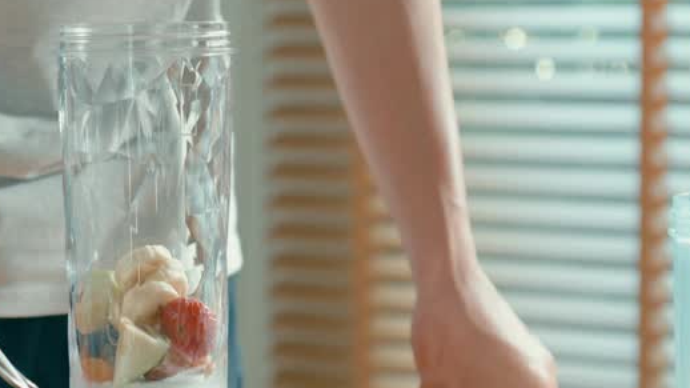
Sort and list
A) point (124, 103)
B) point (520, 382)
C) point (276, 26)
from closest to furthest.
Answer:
point (124, 103), point (520, 382), point (276, 26)

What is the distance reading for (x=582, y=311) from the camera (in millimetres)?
2828

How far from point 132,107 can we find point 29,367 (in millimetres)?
439

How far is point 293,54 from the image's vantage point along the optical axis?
2991 millimetres

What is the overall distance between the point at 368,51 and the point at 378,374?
153 centimetres

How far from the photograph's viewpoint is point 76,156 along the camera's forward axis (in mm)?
988

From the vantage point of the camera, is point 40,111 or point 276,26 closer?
point 40,111

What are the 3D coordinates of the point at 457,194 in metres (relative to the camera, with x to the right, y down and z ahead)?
(0.09, 0.00, 1.44)

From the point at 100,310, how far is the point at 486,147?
78.6 inches

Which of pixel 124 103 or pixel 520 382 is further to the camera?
pixel 520 382

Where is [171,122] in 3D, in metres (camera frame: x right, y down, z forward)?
(-0.10, -0.04, 0.98)

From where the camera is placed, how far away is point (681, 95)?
107 inches

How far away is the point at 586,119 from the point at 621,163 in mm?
96

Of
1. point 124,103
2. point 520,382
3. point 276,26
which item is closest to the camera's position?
point 124,103

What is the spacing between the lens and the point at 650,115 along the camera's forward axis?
271cm

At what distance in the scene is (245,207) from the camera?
3.07 meters

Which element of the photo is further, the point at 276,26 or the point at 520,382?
the point at 276,26

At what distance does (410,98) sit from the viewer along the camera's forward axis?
147cm

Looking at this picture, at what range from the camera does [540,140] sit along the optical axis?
2855 mm

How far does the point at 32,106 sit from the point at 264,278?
1752 mm

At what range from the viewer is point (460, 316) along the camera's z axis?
1326 mm

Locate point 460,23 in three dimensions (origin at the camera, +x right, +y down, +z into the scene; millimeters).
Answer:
(194, -290, 2900)

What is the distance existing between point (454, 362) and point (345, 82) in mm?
324
